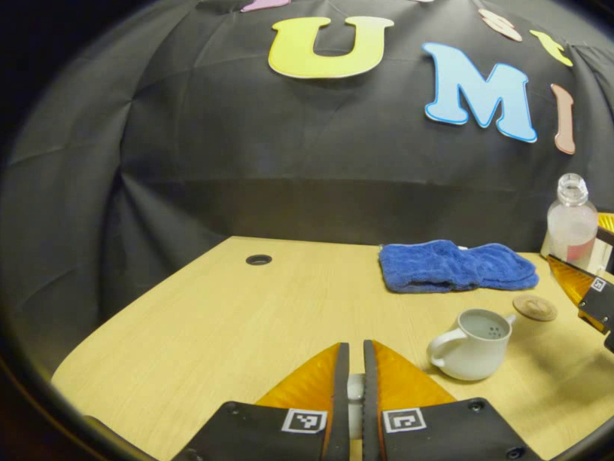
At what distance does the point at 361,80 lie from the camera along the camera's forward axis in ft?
1.656

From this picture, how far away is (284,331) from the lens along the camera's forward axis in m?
0.291

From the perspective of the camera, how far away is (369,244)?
633 millimetres

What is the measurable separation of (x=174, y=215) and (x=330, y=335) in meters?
0.621

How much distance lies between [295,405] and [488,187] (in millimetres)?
707

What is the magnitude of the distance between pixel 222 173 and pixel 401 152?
0.474m

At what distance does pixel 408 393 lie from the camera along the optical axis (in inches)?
2.78

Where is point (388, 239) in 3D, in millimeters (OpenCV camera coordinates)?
(218, 26, 618)

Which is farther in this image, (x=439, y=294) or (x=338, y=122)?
(x=338, y=122)

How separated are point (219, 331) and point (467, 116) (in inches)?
30.03

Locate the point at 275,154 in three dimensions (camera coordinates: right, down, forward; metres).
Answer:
(-0.086, -0.218, 0.589)

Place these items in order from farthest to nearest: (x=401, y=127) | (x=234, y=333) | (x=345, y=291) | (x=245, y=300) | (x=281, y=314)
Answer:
1. (x=401, y=127)
2. (x=345, y=291)
3. (x=245, y=300)
4. (x=281, y=314)
5. (x=234, y=333)

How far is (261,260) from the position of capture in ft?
1.768

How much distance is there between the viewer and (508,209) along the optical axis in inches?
20.46

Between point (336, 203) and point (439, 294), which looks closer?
point (439, 294)

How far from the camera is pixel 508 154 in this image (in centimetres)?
47.6

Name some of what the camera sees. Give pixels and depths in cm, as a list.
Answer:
- counter (233, 324): 29.7 cm

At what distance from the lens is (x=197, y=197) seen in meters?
0.651
